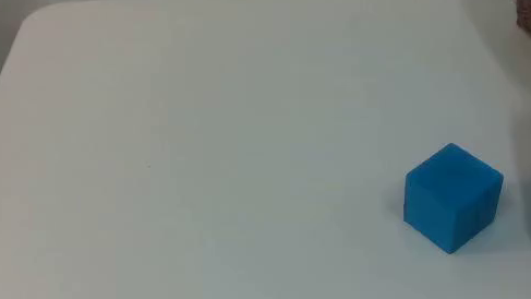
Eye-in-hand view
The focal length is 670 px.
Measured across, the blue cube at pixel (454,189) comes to 7.2 cm.
